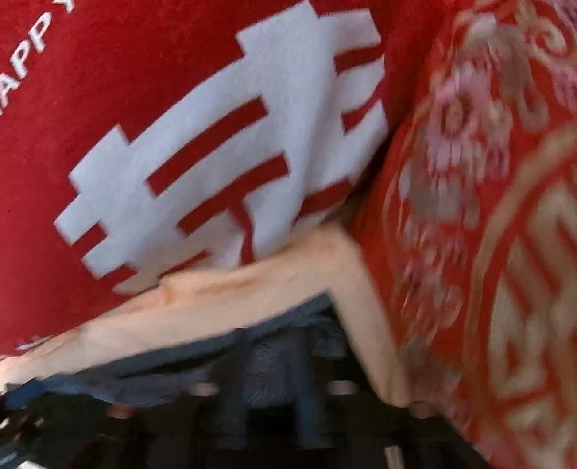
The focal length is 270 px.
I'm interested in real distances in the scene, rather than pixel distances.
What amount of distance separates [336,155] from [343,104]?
0.148 ft

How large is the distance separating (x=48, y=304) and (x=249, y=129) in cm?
35.0

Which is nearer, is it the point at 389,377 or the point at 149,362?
the point at 389,377

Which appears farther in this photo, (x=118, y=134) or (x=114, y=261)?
(x=114, y=261)

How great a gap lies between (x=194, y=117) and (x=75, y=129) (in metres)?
0.102

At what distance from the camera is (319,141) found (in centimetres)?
21.2

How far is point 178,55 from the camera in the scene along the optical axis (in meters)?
0.154

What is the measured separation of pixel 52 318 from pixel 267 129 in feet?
1.299

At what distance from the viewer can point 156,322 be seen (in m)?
0.288

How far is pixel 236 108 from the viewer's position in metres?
0.187

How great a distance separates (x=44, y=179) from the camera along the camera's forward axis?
0.553ft

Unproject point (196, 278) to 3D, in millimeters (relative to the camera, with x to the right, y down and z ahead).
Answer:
(-100, 47, 282)

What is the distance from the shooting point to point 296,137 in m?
0.207

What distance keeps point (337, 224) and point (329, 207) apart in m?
0.032

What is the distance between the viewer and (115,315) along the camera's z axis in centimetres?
30.7

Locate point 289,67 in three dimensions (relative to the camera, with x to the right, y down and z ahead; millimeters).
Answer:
(3, -123, 173)

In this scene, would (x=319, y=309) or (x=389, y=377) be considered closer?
(x=389, y=377)

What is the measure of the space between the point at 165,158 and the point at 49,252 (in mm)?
176

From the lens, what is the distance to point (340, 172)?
9.05 inches

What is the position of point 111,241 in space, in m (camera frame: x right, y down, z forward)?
(-0.172, 0.002, 0.228)

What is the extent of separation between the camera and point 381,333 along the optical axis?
0.217 meters
